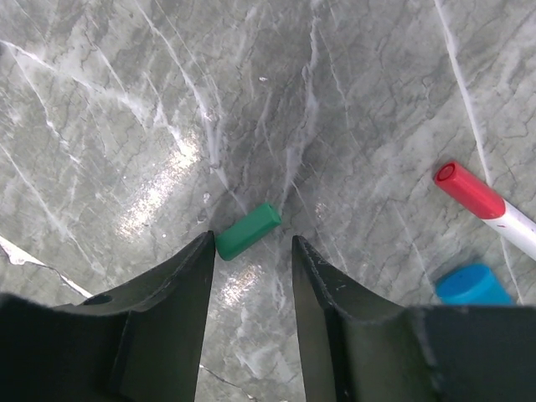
(1) To shift a zoomed-in viewing window from the small green pen cap at x=254, y=226 over to the blue cap at x=471, y=285, would the window move left or right?
A) left
B) right
Solution: B) right
(2) Shove the blue cap at x=471, y=285 away from the small green pen cap at x=254, y=226: does it go right or left in this picture?
A) left
B) right
Solution: B) right
